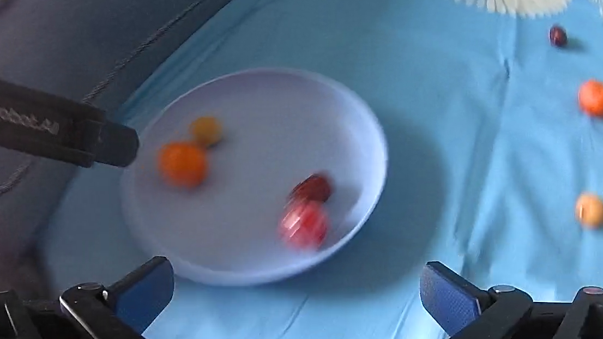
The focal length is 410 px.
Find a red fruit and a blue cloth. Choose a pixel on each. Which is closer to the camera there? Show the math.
Red fruit: at (305, 219), depth ≈ 26.1 cm
Blue cloth: at (493, 148), depth ≈ 31.6 cm
Depths: 26.1 < 31.6
Closer: red fruit
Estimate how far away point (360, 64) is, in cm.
39.4
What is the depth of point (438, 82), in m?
0.369
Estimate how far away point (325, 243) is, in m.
0.264
